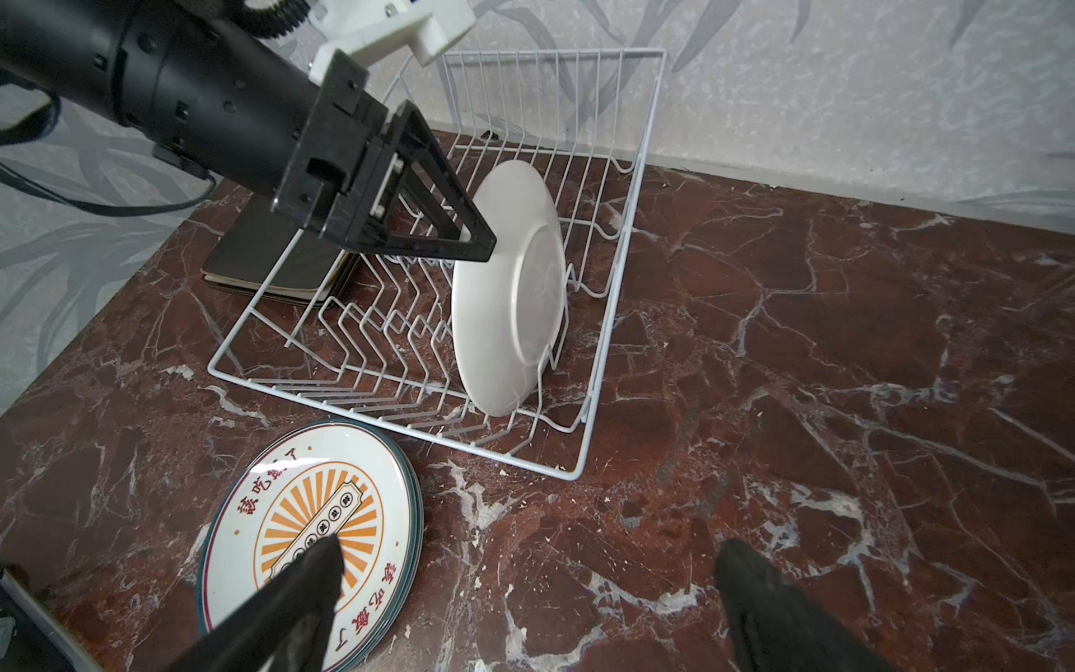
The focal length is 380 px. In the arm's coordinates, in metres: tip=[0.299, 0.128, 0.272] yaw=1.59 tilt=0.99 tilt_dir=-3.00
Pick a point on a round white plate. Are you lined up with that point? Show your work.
Round white plate: at (509, 290)
Going straight down, the gripper lands at: (573, 562)
Gap right in the image ~ -0.027 m
Gap up in the image ~ 0.161 m
Image right, in the arm's axes = (cos(yaw), sin(yaw)) = (cos(1.59), sin(1.59)) = (-0.019, 1.000)
Image up, in the arm's axes = (-sin(yaw), cos(yaw)) = (-1.000, -0.019)
Move = gap right * image right + gap up * image up = -0.027 * (-0.019, 1.000) + 0.161 * (-1.000, -0.019) = (-0.160, -0.030) m
Target = tip + move = (0.299, 0.128) + (-0.160, -0.030) = (0.139, 0.098) m
Length of the move = sqrt((-0.160)**2 + (-0.030)**2) = 0.163 m
Lined up (within 0.02 m)? 0.163 >= 0.02, so no
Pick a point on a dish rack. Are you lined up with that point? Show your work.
Dish rack: at (356, 355)
Going straight down, the gripper lands at: (573, 562)
Gap right in the image ~ -0.244 m
Gap up in the image ~ 0.204 m
Image right, in the arm's axes = (cos(yaw), sin(yaw)) = (cos(1.59), sin(1.59)) = (-0.019, 1.000)
Image up, in the arm's axes = (-sin(yaw), cos(yaw)) = (-1.000, -0.019)
Move = gap right * image right + gap up * image up = -0.244 * (-0.019, 1.000) + 0.204 * (-1.000, -0.019) = (-0.199, -0.248) m
Target = tip + move = (0.299, 0.128) + (-0.199, -0.248) = (0.100, -0.120) m
Length of the move = sqrt((-0.199)**2 + (-0.248)**2) = 0.318 m
Lined up (within 0.02 m)? 0.318 >= 0.02, so no
